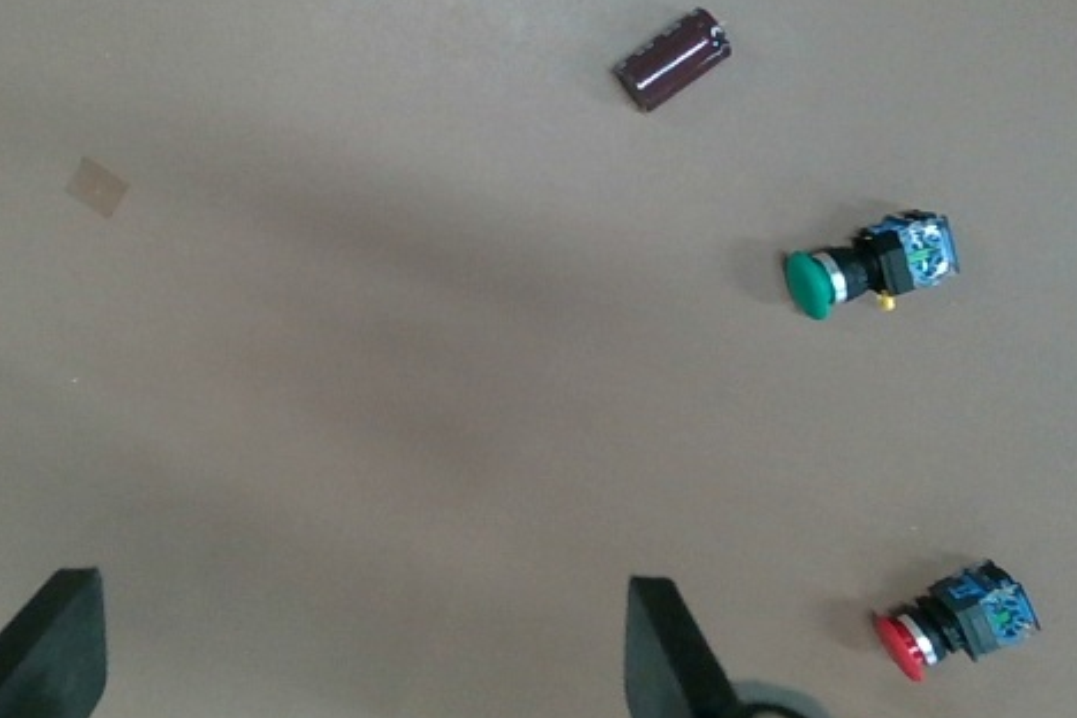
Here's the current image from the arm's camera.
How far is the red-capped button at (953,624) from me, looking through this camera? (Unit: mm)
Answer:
505 millimeters
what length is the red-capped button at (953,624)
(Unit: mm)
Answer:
82 millimeters
